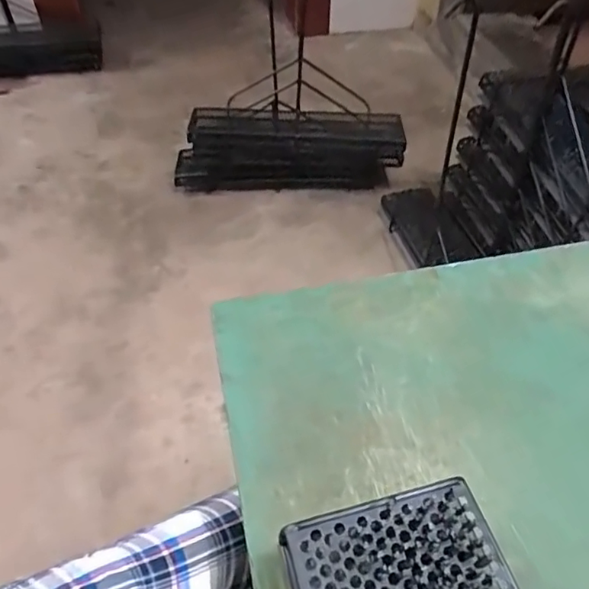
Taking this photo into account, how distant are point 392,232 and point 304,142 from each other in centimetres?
37.7

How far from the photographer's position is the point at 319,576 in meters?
0.373

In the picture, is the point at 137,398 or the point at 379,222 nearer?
the point at 137,398

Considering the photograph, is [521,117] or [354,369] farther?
[521,117]

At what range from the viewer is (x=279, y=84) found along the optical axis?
62.11 inches

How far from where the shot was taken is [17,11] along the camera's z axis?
7.594 feet

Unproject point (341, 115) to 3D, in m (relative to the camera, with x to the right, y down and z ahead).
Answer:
(0.144, -0.547, 1.649)

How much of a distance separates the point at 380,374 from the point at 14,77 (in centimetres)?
216.9

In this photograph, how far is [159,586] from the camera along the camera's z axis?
1.616 ft

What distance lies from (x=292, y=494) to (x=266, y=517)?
0.097 feet

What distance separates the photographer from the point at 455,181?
1553 mm

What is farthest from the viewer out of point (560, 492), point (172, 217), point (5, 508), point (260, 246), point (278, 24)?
point (278, 24)

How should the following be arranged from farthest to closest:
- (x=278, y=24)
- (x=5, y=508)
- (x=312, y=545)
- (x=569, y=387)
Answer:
(x=278, y=24) → (x=5, y=508) → (x=569, y=387) → (x=312, y=545)

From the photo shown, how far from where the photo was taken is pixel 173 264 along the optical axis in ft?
4.896

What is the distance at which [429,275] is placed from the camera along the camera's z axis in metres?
0.640

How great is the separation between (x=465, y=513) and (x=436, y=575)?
50 mm

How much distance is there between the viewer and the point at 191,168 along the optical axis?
169.8 centimetres

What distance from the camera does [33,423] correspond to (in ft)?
3.985

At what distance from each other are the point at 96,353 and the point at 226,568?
0.916m

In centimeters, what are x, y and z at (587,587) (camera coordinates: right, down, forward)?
(23.8, 23.8, 43.6)

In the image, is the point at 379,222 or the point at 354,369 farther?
the point at 379,222

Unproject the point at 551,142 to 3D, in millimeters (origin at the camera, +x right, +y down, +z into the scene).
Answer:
(539, -319, 1112)

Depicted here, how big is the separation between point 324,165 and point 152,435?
0.938 meters
